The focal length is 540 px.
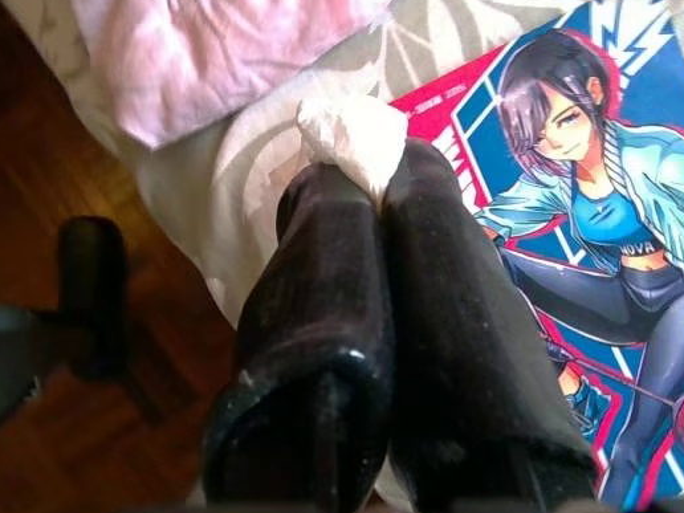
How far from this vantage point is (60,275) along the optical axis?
64.8 centimetres

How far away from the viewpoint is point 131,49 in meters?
0.194

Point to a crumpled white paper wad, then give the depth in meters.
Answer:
(353,138), 0.092 meters

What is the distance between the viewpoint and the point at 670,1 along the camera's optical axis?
0.700 ft

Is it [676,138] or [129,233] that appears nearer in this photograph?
[676,138]

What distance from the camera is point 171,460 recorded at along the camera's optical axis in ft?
2.290

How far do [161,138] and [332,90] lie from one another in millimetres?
70

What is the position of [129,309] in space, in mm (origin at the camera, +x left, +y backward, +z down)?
(269, -675, 67)

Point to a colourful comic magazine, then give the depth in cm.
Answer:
(594, 206), 21.5 cm

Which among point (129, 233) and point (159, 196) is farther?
point (129, 233)

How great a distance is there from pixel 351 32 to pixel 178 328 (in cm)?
54.7

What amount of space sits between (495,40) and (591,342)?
13.1 cm

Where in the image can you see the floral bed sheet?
(463, 4)

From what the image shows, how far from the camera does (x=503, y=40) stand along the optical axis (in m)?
0.210

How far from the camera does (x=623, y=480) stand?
0.749 feet

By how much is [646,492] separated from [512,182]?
0.487ft

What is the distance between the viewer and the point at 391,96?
214mm

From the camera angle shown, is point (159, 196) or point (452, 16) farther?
point (159, 196)

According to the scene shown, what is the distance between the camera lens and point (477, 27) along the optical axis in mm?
211

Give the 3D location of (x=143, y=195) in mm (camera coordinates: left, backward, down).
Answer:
(94, -252, -29)
